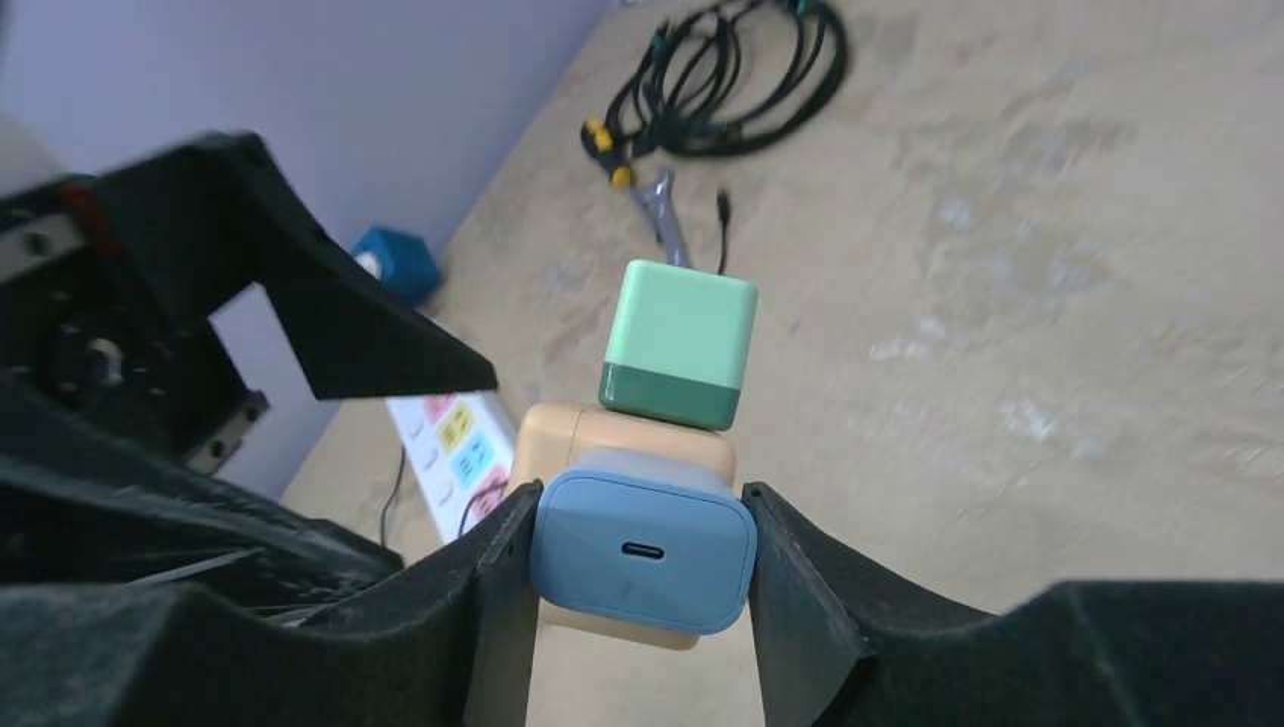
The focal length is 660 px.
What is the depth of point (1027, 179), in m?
0.347
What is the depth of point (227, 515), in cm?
14.8
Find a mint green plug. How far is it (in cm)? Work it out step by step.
Pixel: (676, 362)
Opposite edges: (611, 332), (747, 359)
Apparent size = √((747 − 611)² + (359 − 332)²) = 139 px
Actual size ≈ 4.0 cm
Distance from the camera = focal length × actual size ÷ apparent size = 660 × 4.0 ÷ 139 = 19.0 cm
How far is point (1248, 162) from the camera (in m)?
0.287
